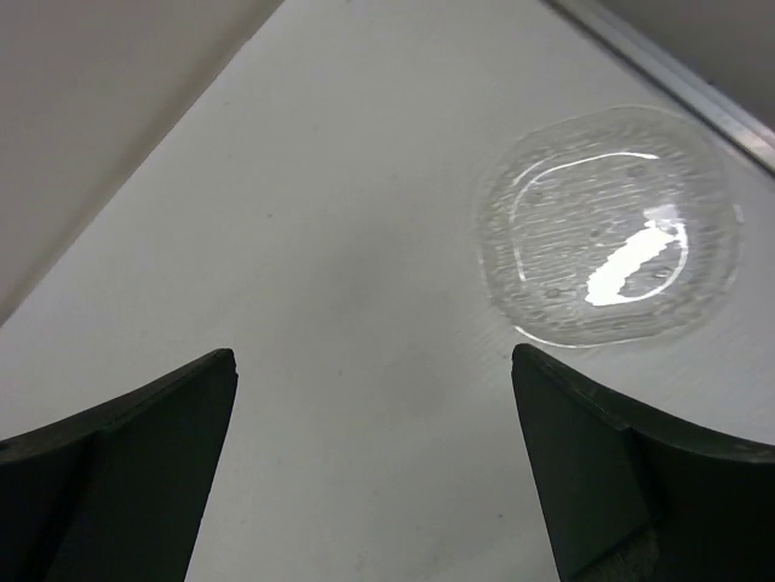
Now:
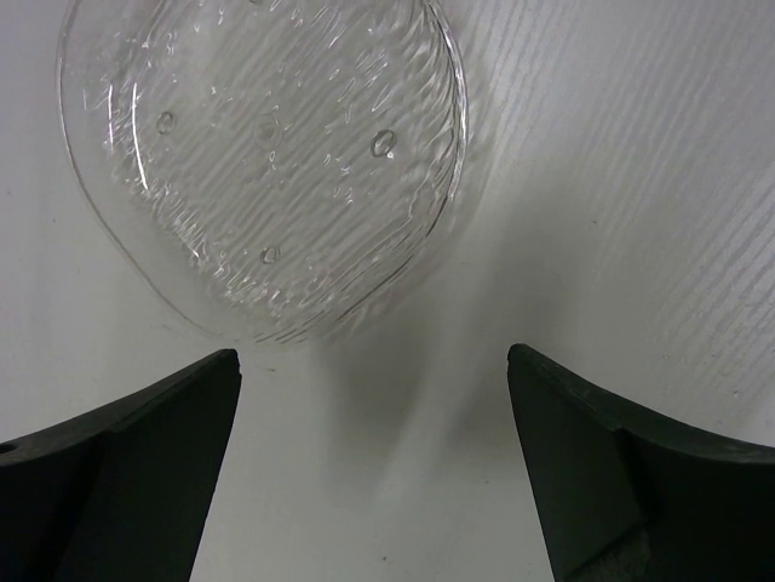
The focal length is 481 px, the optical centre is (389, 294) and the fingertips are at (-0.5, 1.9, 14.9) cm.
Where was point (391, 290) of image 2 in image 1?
[624, 344]
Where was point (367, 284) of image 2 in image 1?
[610, 336]
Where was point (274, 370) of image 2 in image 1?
[505, 358]
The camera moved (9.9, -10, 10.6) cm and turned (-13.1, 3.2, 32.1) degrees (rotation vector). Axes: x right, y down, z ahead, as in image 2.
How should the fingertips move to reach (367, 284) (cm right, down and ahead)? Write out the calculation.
In image 1: (610, 336)
Lens distortion: small
Without the rotation = (610, 336) rotated by (13.1, -3.2, -32.1) degrees = (545, 113)
Parallax in x = 545 − 367 = 178 px
Pixels from centre = 545 − 389 = 156 px
Depth = (focal length × move right − pixels from centre × move ahead) / parallax = (481 × 9.9 − 156 × 10.6) / 178 = (4761.9 − 1653.6) / 178 = 3108.3 / 178 = 17.5 cm
Right of the camera = (x − centre x) × depth / focal length = (367 − 389) × 17.5 / 481 = -0.8 cm
Down from the camera = (y − centre y) × depth / focal length = (284 − 294) × 17.5 / 481 = -0.4 cm
From the fingertips = (right, down, depth) − fingertips = (-0.8, -0.4, 17.5) − (-0.5, 1.9, 14.9) = (-0.3, -2.3, 2.6) cm
If I closed now, would that point be between the fingertips? no
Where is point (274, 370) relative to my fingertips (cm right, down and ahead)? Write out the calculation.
In image 1: (505, 358)
Lens distortion: small
Without the rotation = (505, 358) rotated by (13.1, -3.2, -32.1) degrees = (465, 189)
Parallax in x = 465 − 274 = 191 px
Pixels from centre = 465 − 389 = 76 px
Depth = (focal length × move right − pixels from centre × move ahead) / parallax = (481 × 9.9 − 76 × 10.6) / 191 = (4761.9 − 805.6) / 191 = 3956.3 / 191 = 20.7 cm
Right of the camera = (x − centre x) × depth / focal length = (274 − 389) × 20.7 / 481 = -4.9 cm
Down from the camera = (y − centre y) × depth / focal length = (370 − 294) × 20.7 / 481 = 3.3 cm
From the fingertips = (right, down, depth) − fingertips = (-4.9, 3.3, 20.7) − (-0.5, 1.9, 14.9) = (-4.4, 1.4, 5.8) cm
If I closed now, would that point be between the fingertips? no
